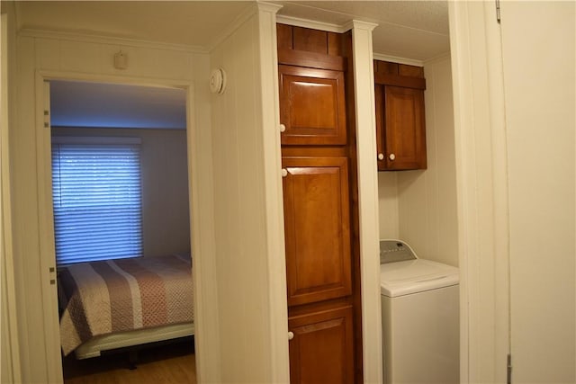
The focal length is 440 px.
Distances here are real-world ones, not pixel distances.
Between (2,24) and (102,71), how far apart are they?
996mm

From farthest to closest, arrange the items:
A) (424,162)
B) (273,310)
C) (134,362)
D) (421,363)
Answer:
(134,362)
(424,162)
(421,363)
(273,310)

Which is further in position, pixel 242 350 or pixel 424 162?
pixel 424 162

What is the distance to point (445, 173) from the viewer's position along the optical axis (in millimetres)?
2986

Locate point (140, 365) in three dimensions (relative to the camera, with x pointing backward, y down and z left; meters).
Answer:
(-3.80, 1.50, 1.27)

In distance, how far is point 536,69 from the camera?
873mm

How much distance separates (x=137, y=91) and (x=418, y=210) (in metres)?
2.50

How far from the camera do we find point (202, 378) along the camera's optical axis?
9.09ft

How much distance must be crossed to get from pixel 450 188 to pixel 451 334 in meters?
0.94

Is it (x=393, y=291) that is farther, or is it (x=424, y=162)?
(x=424, y=162)

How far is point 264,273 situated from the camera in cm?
215

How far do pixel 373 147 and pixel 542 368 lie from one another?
160 cm

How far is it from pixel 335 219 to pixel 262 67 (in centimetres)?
86

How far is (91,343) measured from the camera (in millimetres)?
3535

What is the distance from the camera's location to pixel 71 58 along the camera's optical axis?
245 cm

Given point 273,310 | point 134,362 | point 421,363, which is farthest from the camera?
point 134,362

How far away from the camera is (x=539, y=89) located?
87cm

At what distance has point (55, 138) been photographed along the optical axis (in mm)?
5668

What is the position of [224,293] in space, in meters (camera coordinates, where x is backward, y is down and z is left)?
(-2.67, 0.61, 0.38)

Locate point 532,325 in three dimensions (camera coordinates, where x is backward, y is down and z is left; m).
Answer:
(-0.91, 0.28, -0.51)

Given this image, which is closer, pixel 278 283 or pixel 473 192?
pixel 473 192

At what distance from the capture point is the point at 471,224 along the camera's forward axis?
1029mm

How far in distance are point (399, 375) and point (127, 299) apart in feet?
7.49
